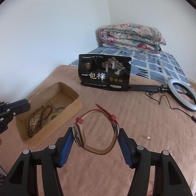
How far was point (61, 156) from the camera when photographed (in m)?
0.064

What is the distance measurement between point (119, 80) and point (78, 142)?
13.09 inches

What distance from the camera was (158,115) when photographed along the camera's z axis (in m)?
0.304

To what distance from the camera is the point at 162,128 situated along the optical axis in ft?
0.859

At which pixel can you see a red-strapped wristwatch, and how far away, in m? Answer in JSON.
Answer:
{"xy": [97, 129], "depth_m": 0.288}

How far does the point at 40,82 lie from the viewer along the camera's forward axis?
1.748ft

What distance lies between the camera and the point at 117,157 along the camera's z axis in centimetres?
21.9

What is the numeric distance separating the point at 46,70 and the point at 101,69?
40.3cm

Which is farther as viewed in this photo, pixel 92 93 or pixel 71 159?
pixel 92 93

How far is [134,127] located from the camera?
28.3 cm

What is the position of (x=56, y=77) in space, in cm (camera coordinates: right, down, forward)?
(-26.9, -13.5, 54.9)

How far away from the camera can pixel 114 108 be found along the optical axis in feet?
1.135

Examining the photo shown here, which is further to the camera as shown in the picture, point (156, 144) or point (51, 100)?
point (51, 100)

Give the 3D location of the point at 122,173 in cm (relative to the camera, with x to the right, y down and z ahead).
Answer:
(6.9, 20.1, 18.2)

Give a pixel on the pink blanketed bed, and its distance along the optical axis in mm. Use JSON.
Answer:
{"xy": [154, 120], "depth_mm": 290}

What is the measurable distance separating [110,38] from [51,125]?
1043 millimetres

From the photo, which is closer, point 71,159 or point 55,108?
point 71,159

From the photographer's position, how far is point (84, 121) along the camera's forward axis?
1.027 ft

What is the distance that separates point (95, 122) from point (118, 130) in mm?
210
